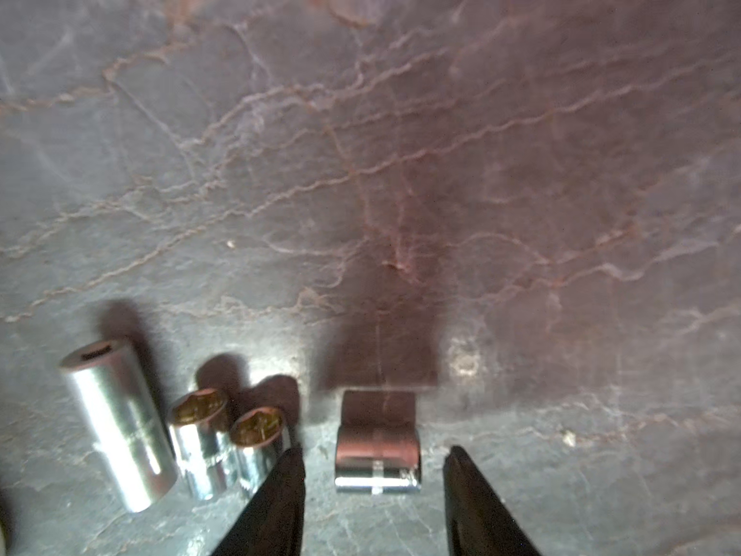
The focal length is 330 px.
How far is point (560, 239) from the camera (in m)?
0.089
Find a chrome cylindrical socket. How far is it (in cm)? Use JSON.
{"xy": [101, 370], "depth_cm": 8.7}
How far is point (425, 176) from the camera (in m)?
0.084
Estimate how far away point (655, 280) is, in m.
0.092
